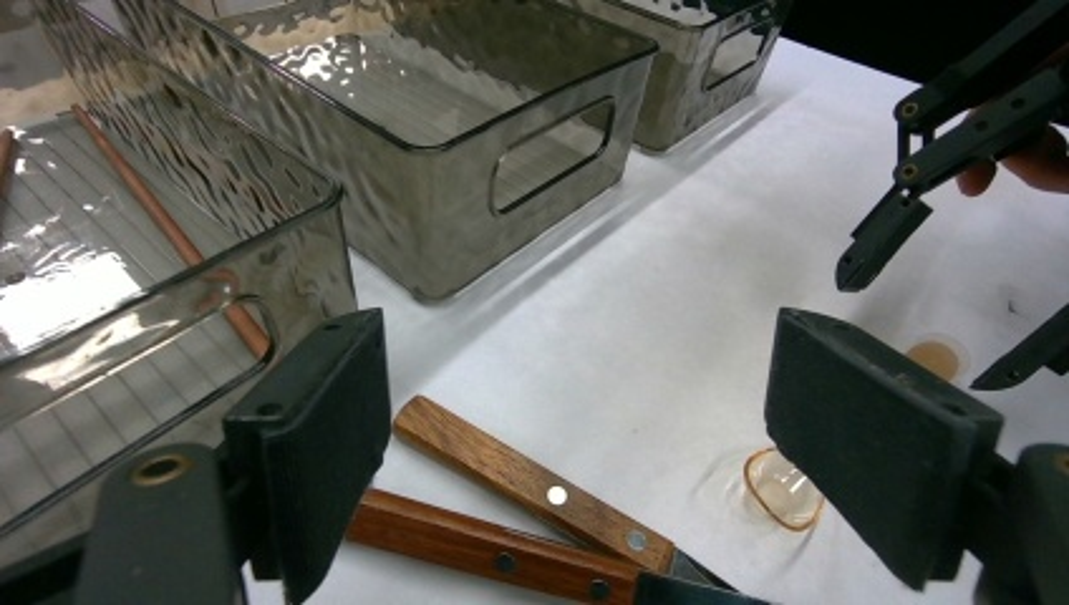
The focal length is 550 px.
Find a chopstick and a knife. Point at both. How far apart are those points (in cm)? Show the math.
Chopstick: at (250, 334), depth ≈ 20.6 cm
Knife: at (455, 442), depth ≈ 18.0 cm
Difference in the image plane ≈ 8.8 cm
Depth difference = 20.6 − 18.0 = 2.6 cm
Total distance = √(difference in the image plane² + depth difference²) = √(8.8² + 2.6²) = 9.2 cm
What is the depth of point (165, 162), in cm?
26.2
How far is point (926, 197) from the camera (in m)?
0.335
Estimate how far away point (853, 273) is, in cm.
20.9
